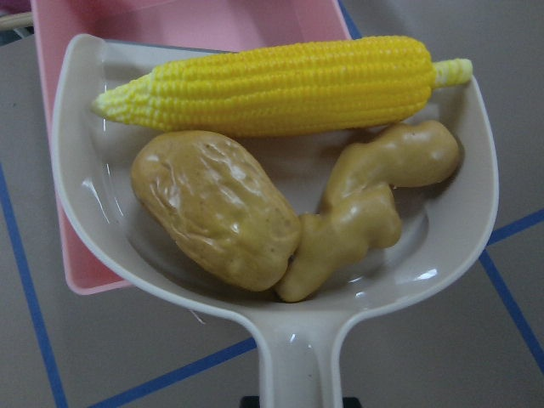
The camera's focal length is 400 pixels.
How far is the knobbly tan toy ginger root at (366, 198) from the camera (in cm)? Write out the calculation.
Real size ≈ 11.6 cm
Endpoints: (285, 300), (431, 120)
Size in pixels = sqrt((431 - 285)^2 + (300 - 120)^2) = 232 px
Distance = focal length * real size / size in pixels = 400 * 11.6 / 232 = 20.0 cm
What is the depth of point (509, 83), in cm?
39.7
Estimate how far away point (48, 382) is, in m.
0.35
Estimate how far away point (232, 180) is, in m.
0.16
